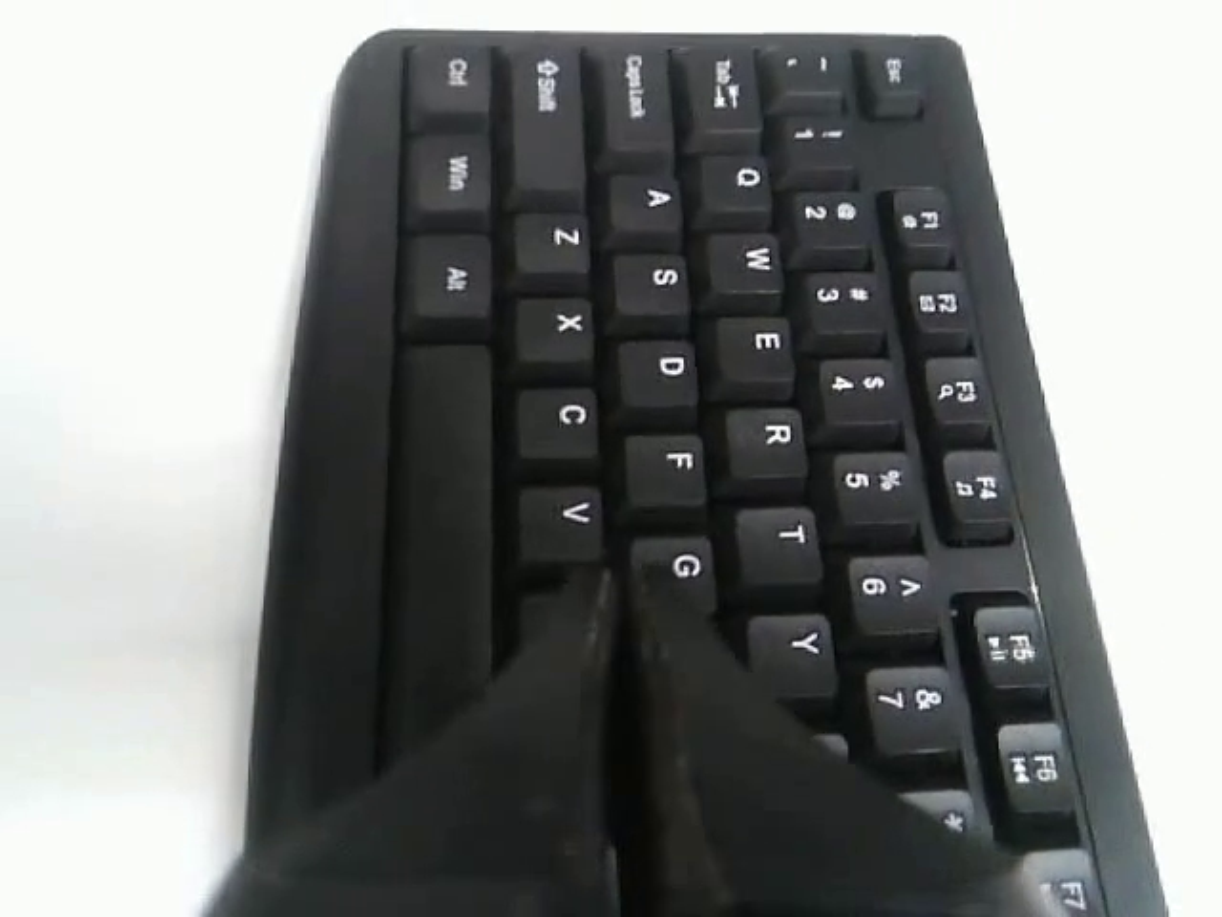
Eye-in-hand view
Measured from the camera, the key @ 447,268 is eighteen centimetres away.
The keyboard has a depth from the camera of eighteen centimetres.
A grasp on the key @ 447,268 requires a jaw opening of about two centimetres.
